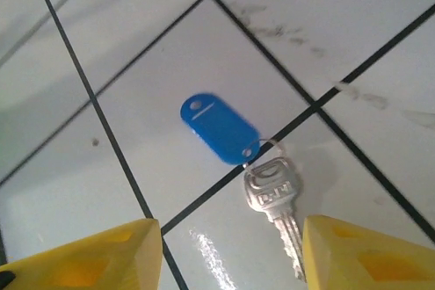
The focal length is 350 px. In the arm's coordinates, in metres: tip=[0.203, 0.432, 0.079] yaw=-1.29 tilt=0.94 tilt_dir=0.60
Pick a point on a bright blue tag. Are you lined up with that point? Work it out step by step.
Bright blue tag: pixel (220, 128)
Going straight down, the gripper lands at: (290, 242)
Error right in the picture ≈ -0.029 m
Error up in the picture ≈ 0.054 m
Picture right, in the arm's axes = (cos(yaw), sin(yaw)) = (cos(-1.29), sin(-1.29)) = (0.277, -0.961)
Picture up, in the arm's axes = (-sin(yaw), cos(yaw)) = (0.961, 0.277)
Move = error right * picture right + error up * picture up = -0.029 * (0.277, -0.961) + 0.054 * (0.961, 0.277) = (0.044, 0.043) m
New position = tip + move = (0.203, 0.432) + (0.044, 0.043) = (0.247, 0.475) m
Distance to move = sqrt(0.044^2 + 0.043^2) = 0.062 m
Lined up (within 0.02 m)? 0.062 >= 0.02, so no
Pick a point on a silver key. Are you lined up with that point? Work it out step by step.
Silver key: pixel (274, 202)
Going straight down, the gripper lands at: (290, 242)
Error right in the picture ≈ -0.005 m
Error up in the picture ≈ 0.017 m
Picture right, in the arm's axes = (cos(yaw), sin(yaw)) = (cos(-1.29), sin(-1.29)) = (0.277, -0.961)
Picture up, in the arm's axes = (-sin(yaw), cos(yaw)) = (0.961, 0.277)
Move = error right * picture right + error up * picture up = -0.005 * (0.277, -0.961) + 0.017 * (0.961, 0.277) = (0.015, 0.010) m
New position = tip + move = (0.203, 0.432) + (0.015, 0.010) = (0.218, 0.442) m
Distance to move = sqrt(0.015^2 + 0.010^2) = 0.018 m
Lined up (within 0.02 m)? 0.018 < 0.02, so yes
